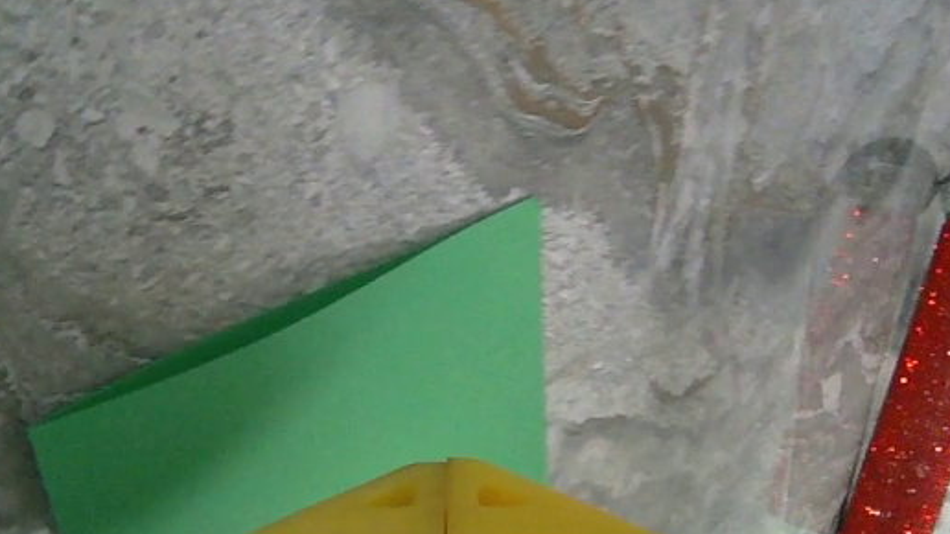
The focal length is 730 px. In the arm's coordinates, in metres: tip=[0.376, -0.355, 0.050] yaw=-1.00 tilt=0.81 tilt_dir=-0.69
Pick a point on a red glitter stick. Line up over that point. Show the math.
Red glitter stick: pixel (932, 415)
Where the gripper would land: (302, 422)
Offset right in the picture: about 0.366 m
Offset up in the picture: about -0.124 m
Picture right, in the arm's axes = (cos(yaw), sin(yaw)) = (cos(-1.00), sin(-1.00)) = (0.540, -0.841)
Picture up, in the arm's axes = (-sin(yaw), cos(yaw)) = (0.841, 0.540)
Move = offset right * picture right + offset up * picture up = 0.366 * (0.540, -0.841) + (-0.124) * (0.841, 0.540) = (0.093, -0.375) m
New position = tip + move = (0.376, -0.355) + (0.093, -0.375) = (0.469, -0.730) m
Distance to move = sqrt(0.093^2 + (-0.375)^2) = 0.386 m
Already lined up (within 0.02 m)? 0.386 >= 0.02, so no
